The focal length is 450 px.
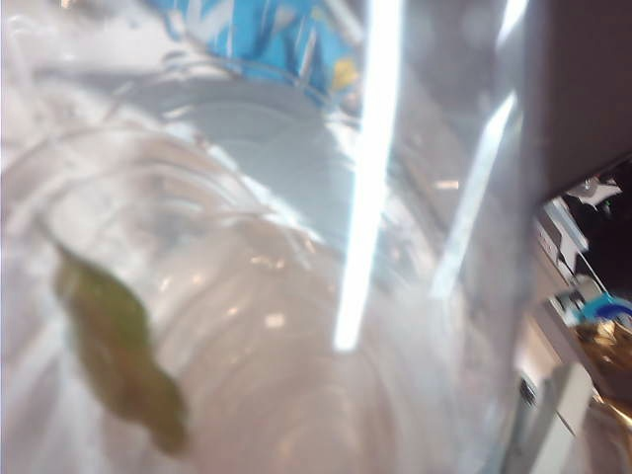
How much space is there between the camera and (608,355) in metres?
0.51

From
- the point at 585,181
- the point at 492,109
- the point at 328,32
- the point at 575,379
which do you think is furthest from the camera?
the point at 492,109

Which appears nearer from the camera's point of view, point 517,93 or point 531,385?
point 531,385

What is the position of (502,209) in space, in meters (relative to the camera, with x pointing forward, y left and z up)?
(0.522, -0.209, 0.030)

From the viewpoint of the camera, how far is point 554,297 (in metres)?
0.53

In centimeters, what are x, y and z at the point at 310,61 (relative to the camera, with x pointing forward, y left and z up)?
(41.9, 1.0, 16.2)

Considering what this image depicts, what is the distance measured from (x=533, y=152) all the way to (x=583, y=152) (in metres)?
0.05

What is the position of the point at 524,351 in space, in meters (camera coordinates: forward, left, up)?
(0.468, -0.211, -0.120)

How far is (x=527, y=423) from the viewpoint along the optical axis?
0.36 m

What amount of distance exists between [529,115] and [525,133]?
0.067 feet

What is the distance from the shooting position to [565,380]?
375mm

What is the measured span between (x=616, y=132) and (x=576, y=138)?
0.117 feet

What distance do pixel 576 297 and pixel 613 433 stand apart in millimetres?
236

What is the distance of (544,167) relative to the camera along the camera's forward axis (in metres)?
0.49

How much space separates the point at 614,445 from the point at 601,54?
1.176 feet

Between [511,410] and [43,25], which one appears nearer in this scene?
[43,25]

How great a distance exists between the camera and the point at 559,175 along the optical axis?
19.11 inches

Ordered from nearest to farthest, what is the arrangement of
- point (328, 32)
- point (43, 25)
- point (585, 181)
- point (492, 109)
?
point (43, 25), point (328, 32), point (585, 181), point (492, 109)

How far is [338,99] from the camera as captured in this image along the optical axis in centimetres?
43.2

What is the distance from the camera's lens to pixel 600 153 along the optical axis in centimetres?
45.9

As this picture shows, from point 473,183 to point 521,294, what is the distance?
0.14m

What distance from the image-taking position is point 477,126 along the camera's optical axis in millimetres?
522

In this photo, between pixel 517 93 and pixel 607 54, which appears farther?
pixel 517 93
